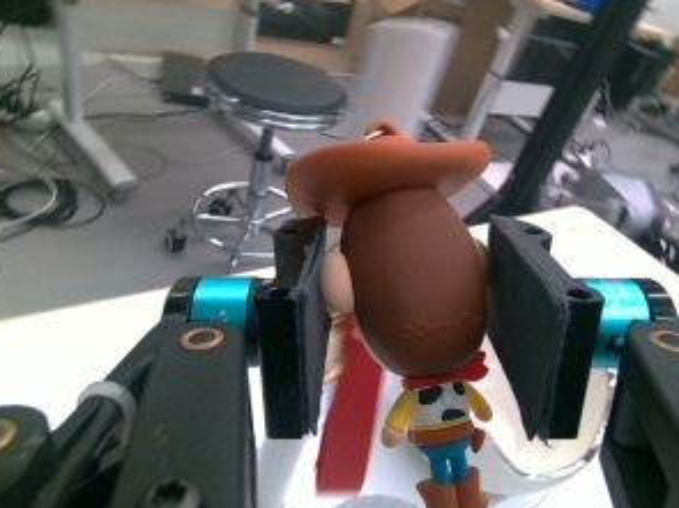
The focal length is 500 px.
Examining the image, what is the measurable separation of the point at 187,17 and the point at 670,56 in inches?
136.50

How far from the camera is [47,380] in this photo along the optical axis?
303 millimetres

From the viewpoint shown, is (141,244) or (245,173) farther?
(245,173)

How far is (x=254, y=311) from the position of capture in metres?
0.086

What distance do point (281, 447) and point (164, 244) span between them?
1.212 m

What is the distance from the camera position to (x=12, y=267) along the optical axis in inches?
45.93

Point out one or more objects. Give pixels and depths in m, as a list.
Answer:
- cowboy figurine (413,313): 0.095 m

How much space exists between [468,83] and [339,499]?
2571 millimetres

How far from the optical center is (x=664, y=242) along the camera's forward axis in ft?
5.982

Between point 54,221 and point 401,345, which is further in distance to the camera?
point 54,221

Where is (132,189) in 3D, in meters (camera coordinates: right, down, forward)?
(-0.597, -0.187, 1.472)

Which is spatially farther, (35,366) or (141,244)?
(141,244)

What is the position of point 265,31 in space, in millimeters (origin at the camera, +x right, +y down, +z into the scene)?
(-376, -1148, 2584)

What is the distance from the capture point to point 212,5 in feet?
5.278

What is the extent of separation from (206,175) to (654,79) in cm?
332.7

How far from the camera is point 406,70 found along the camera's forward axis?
0.127m

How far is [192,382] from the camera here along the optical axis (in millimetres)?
64

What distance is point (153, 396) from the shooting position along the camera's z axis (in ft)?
0.202
